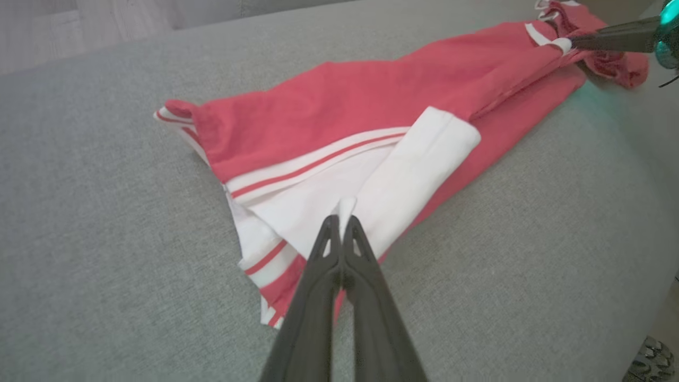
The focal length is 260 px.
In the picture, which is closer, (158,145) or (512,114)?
(158,145)

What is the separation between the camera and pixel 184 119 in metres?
0.15

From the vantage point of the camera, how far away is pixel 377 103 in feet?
0.63

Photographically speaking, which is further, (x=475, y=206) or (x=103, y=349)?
(x=475, y=206)

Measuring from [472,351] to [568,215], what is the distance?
6.14 inches

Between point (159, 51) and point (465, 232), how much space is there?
0.999 feet

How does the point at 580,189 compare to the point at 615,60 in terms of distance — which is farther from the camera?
the point at 615,60

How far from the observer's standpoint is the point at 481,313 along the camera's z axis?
0.561 ft

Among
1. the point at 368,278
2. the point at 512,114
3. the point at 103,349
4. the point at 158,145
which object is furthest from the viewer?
the point at 512,114

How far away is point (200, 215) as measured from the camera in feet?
0.53

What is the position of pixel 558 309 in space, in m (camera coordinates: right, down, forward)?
(0.164, 0.080, 0.186)

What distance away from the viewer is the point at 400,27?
297mm

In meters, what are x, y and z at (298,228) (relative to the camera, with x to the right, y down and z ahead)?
(-0.021, 0.014, 0.139)

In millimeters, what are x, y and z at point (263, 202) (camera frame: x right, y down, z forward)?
(-43, 0, 148)

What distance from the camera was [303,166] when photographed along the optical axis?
6.25 inches

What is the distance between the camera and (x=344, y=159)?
0.16 meters

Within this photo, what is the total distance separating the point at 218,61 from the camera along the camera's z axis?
22.7cm

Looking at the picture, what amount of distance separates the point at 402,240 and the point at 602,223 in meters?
0.21

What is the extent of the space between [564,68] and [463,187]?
9.19 inches

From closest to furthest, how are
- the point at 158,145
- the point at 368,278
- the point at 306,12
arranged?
the point at 368,278 < the point at 158,145 < the point at 306,12

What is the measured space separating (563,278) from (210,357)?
0.828 feet

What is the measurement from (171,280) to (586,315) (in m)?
0.29

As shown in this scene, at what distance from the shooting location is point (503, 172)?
22.2 centimetres
